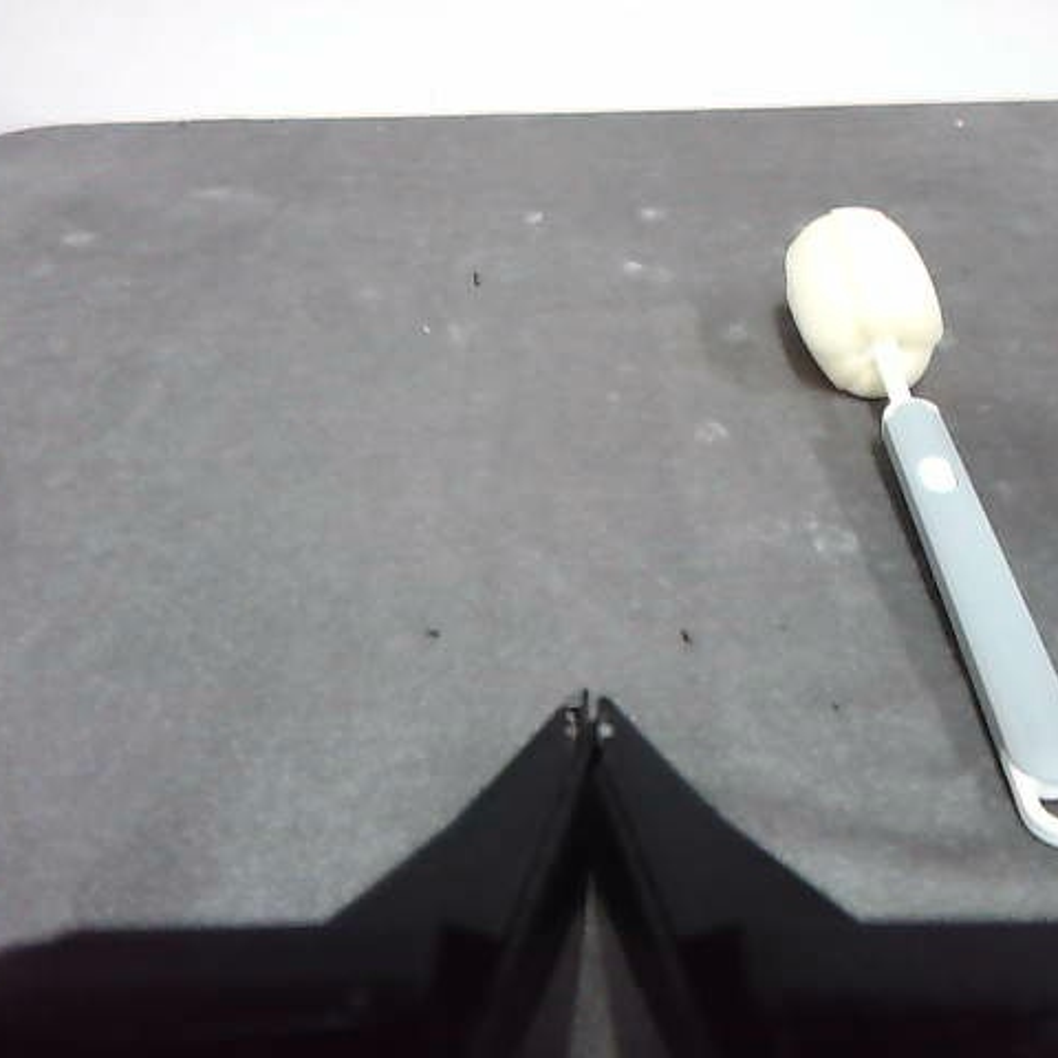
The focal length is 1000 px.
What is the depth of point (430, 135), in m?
0.663
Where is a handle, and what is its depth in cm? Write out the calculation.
Position in the image: (1043, 750)
Edges: (958, 637), (1026, 610)
Size in pixels = √((1026 − 958)² + (637 − 610)²) = 73 px
Physical size ≈ 1.8 cm
Depth = focal length × physical size ÷ size in pixels = 1000 × 1.8 ÷ 73 = 24.7 cm
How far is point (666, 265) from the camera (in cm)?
49.2
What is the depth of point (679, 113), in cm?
69.4
